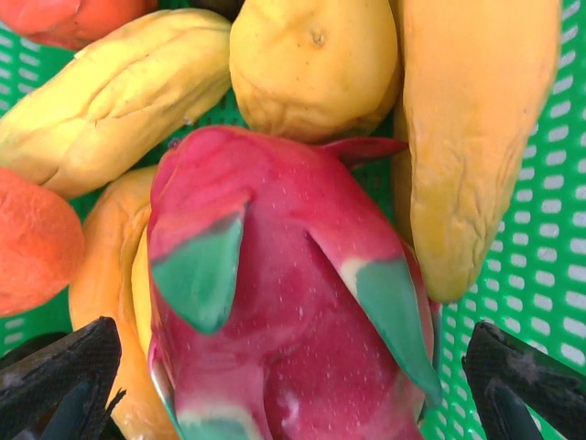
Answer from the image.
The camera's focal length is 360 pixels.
Relative to the point at 246,279, how far back does the point at 216,23 sit?
Answer:
5.2 centimeters.
Relative to the point at 211,315, how far back does the point at 92,259 sit?
Answer:
8.1 centimeters.
Tell me if the point at 455,181 is nearer to the camera than 20 centimeters.
Answer:
Yes.
Find the depth of the point at 463,176.
Answer:
10.5 centimeters.
distance camera the point at 514,137
Answer:
10.3 centimeters.
